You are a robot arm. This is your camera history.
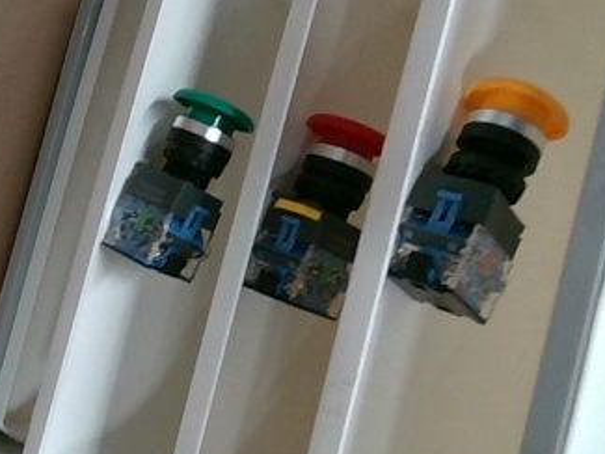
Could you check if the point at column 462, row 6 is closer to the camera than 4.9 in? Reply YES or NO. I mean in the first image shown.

NO

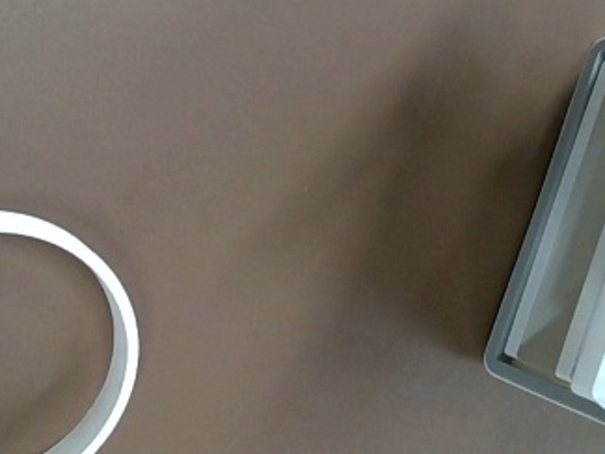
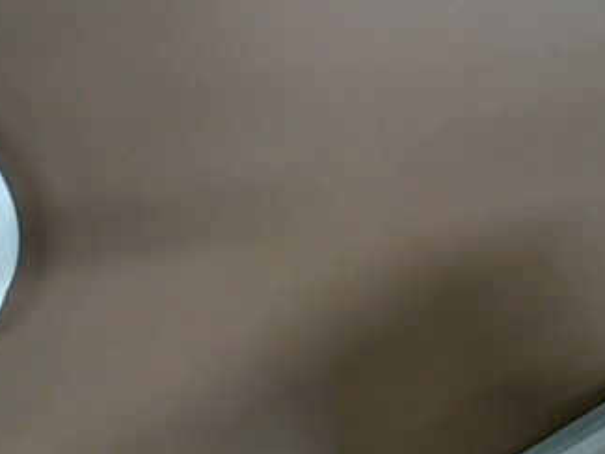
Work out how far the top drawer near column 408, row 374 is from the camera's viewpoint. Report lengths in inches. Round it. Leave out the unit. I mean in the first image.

10

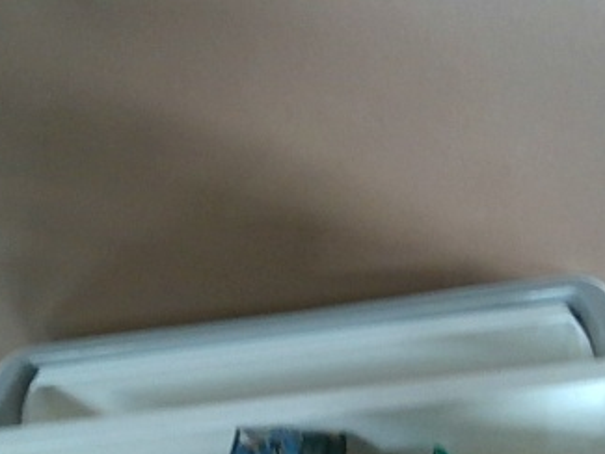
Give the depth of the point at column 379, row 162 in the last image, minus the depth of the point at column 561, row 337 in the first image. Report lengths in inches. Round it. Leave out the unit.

4

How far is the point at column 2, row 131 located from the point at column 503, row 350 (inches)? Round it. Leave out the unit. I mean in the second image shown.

16

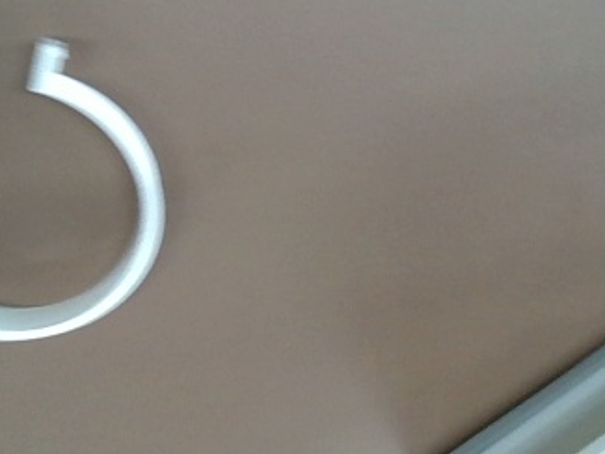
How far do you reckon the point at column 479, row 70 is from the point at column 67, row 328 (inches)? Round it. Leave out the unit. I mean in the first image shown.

8

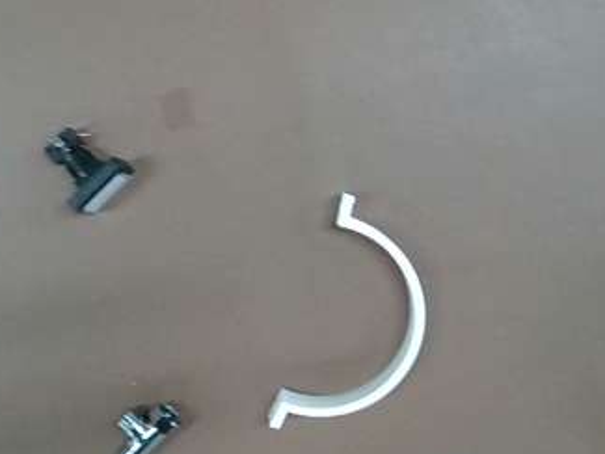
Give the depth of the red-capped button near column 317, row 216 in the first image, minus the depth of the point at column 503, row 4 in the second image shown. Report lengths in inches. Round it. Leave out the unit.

-10

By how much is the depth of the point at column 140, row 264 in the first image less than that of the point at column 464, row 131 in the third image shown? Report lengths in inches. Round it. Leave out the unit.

2

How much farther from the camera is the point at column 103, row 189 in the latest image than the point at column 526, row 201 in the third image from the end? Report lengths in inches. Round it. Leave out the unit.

9

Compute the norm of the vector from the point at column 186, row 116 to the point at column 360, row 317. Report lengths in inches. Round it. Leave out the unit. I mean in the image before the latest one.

7

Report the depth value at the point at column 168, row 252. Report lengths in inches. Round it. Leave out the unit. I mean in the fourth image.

13

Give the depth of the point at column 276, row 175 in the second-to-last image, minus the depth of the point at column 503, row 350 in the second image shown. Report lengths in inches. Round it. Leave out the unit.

-5

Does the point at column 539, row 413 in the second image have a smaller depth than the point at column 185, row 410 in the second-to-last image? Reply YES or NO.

NO

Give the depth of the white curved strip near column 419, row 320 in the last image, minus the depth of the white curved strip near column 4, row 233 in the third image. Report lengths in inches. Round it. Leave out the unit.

9

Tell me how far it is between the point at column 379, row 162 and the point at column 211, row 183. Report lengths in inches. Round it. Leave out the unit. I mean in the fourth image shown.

3

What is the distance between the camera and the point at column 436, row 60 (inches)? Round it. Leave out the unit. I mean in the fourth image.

11

